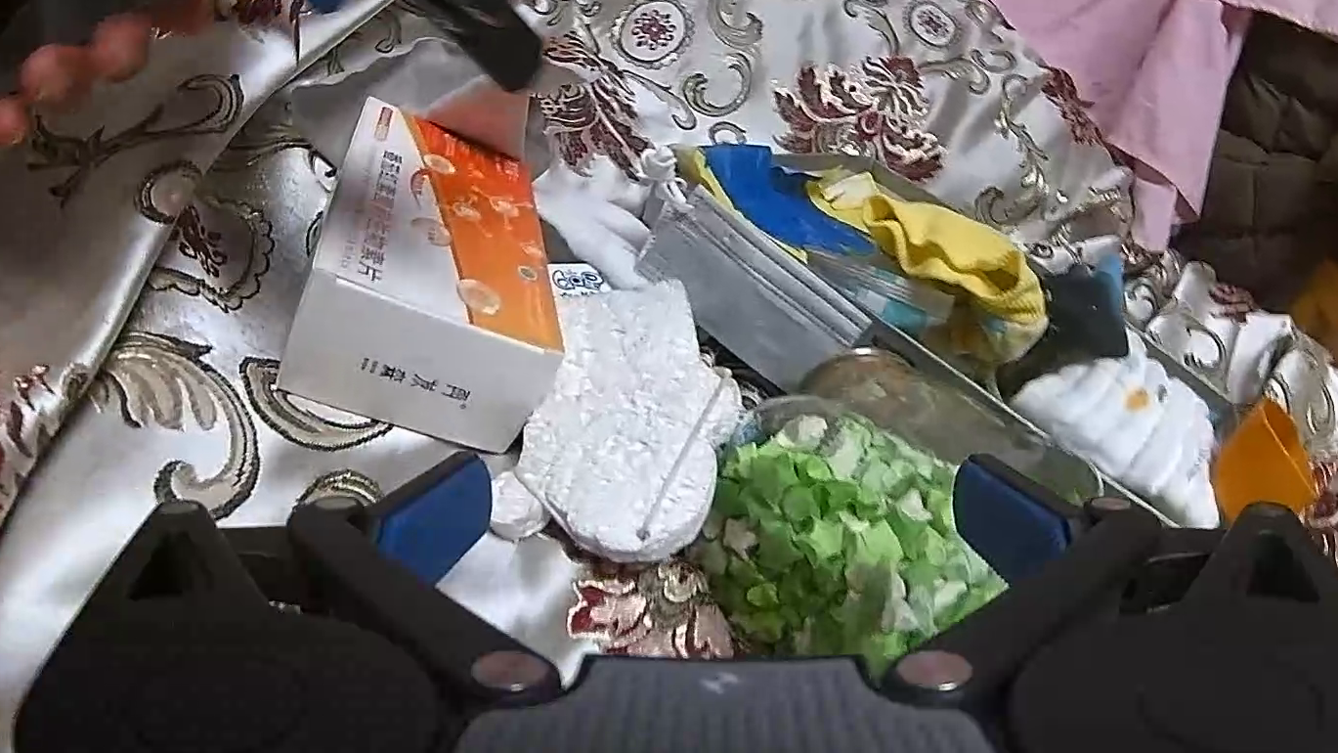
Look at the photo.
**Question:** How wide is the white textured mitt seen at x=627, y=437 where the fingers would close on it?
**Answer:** 5.5 cm

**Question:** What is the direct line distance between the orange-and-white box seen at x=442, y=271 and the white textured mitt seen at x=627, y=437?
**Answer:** 7.1 cm

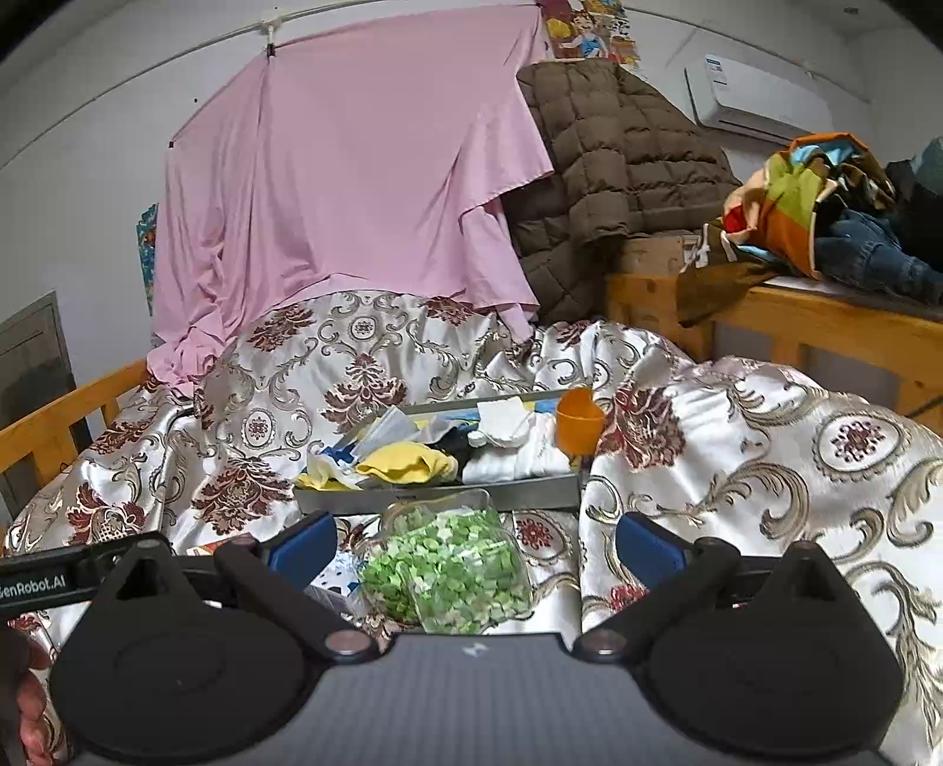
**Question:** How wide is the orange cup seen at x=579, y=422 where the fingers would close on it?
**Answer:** 4.8 cm

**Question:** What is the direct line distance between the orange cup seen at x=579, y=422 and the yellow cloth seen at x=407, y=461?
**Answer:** 17.8 cm

